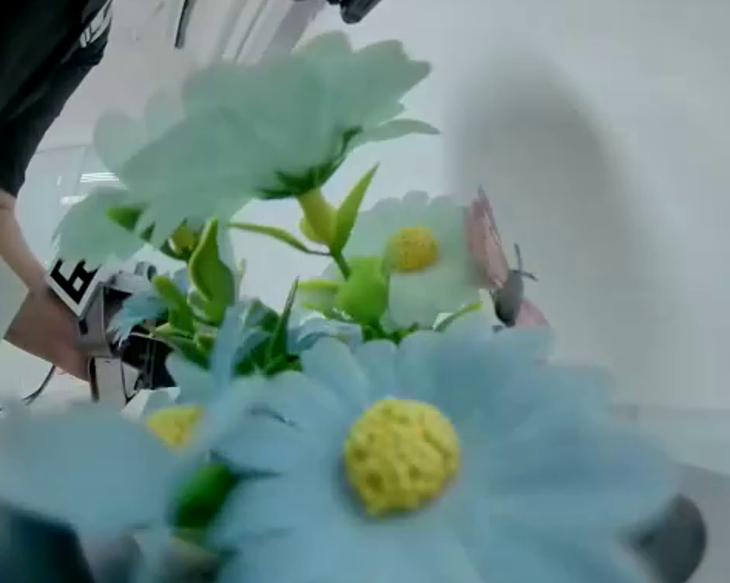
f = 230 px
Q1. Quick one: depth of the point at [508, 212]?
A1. About 24.9 centimetres from the camera.

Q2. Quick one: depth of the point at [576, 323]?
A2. About 18.3 centimetres from the camera.

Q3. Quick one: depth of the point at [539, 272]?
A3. About 21.9 centimetres from the camera.

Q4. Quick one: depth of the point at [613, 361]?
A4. About 14.6 centimetres from the camera.

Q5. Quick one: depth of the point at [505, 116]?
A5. About 24.0 centimetres from the camera.

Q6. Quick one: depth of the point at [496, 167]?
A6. About 25.9 centimetres from the camera.

